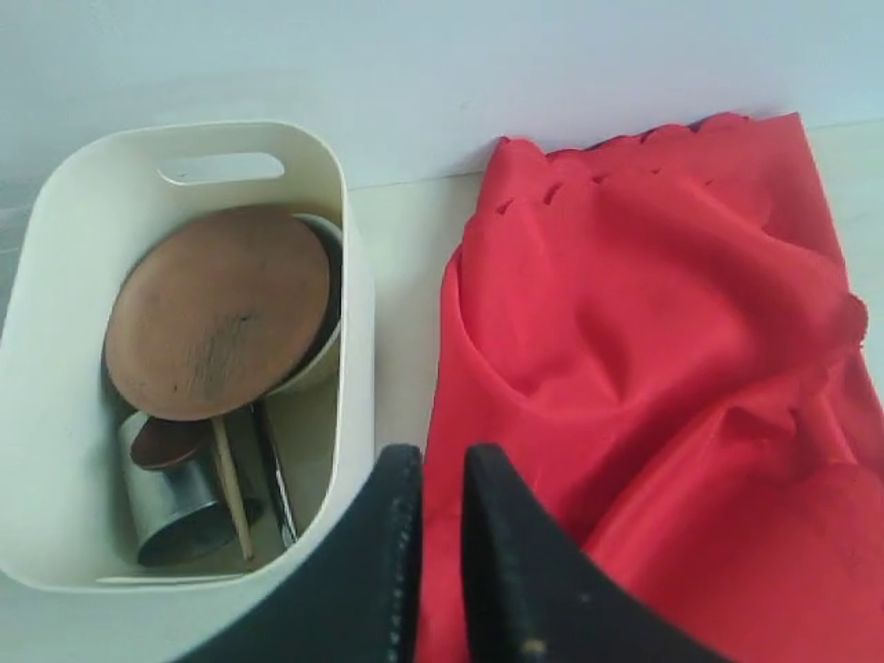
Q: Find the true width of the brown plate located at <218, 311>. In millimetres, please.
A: I'd estimate 149 mm.
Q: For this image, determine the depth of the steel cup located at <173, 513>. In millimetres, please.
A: It's about 374 mm away.
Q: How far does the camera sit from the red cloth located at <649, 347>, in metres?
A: 0.418 m, roughly.
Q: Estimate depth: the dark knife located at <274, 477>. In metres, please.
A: 0.422 m.
